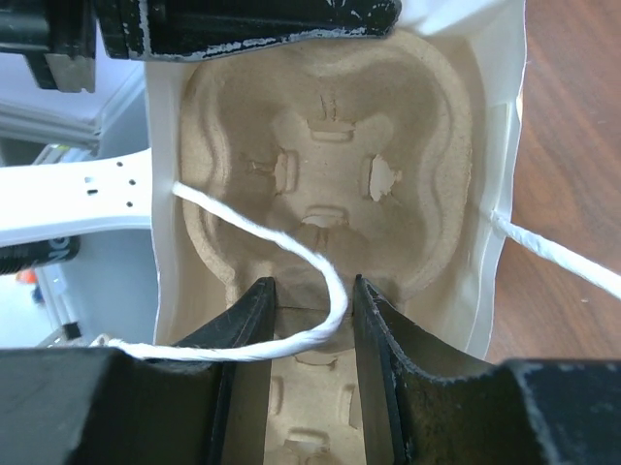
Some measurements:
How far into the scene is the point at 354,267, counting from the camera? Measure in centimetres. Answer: 15.2 cm.
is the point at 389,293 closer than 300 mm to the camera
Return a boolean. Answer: True
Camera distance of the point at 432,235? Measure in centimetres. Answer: 13.9 cm.
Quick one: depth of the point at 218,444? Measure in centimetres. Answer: 6.6 cm.
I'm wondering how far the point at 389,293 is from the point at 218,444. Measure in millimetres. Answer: 91 mm.
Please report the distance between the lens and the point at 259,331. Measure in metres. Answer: 0.102 m.
